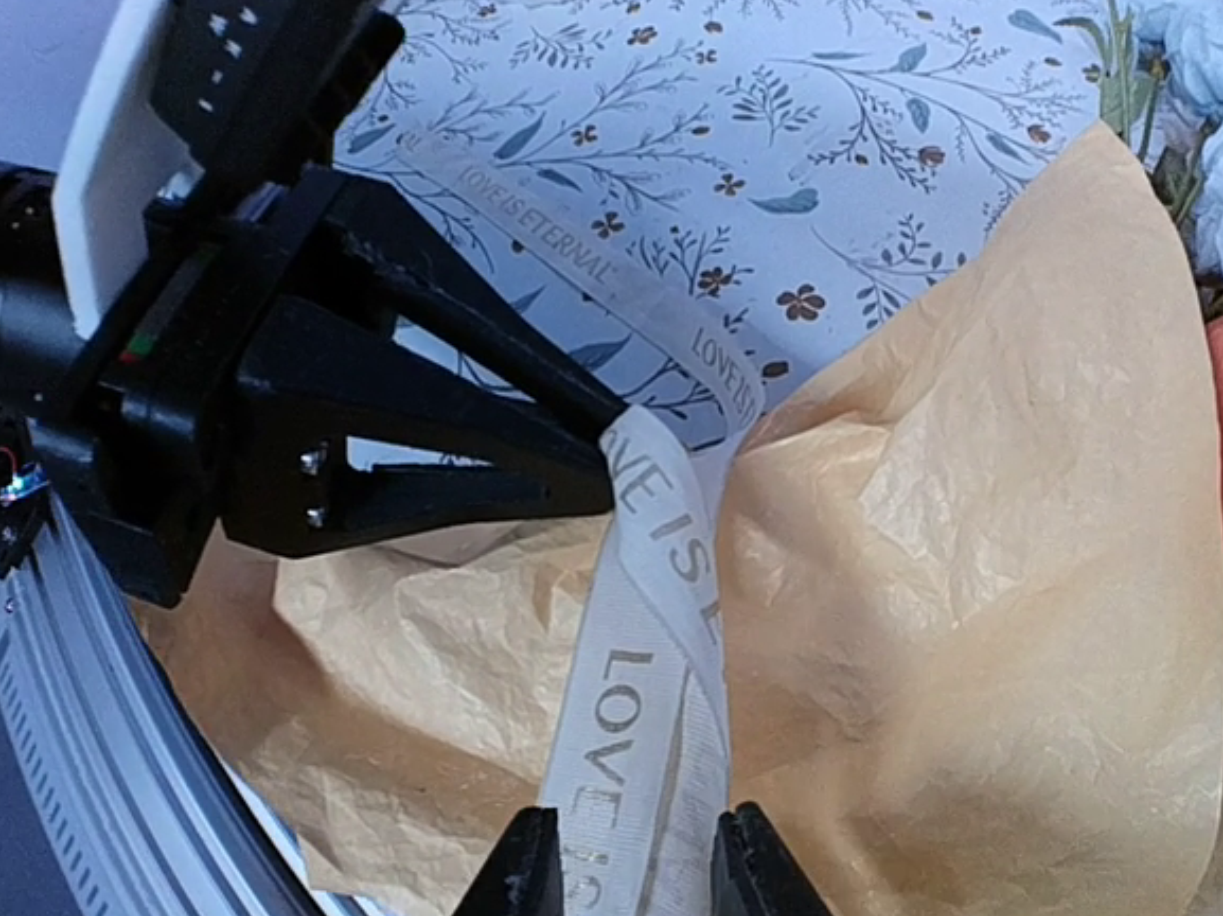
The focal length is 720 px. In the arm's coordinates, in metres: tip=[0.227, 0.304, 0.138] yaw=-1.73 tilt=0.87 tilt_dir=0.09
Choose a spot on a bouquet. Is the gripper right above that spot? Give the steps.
Bouquet: at (1200, 64)
Spot straight below the gripper: (648, 828)
Offset right in the picture ≈ 0.180 m
Offset up in the picture ≈ 0.185 m
Picture right, in the arm's axes = (cos(yaw), sin(yaw)) = (cos(-1.73), sin(-1.73)) = (-0.159, -0.987)
Picture up, in the arm's axes = (-sin(yaw), cos(yaw)) = (0.987, -0.159)
Move = offset right × picture right + offset up × picture up = 0.180 × (-0.159, -0.987) + 0.185 × (0.987, -0.159) = (0.154, -0.207) m
Goal = tip + move = (0.227, 0.304) + (0.154, -0.207) = (0.381, 0.097) m
Length of the move = √(0.154² + (-0.207)²) = 0.258 m
Lined up (within 0.02 m)? 0.258 ≥ 0.02, so no
